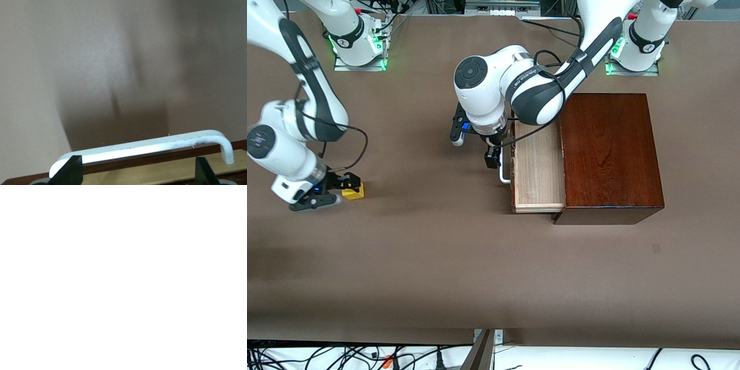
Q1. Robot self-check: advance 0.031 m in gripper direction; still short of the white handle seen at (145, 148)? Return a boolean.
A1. False

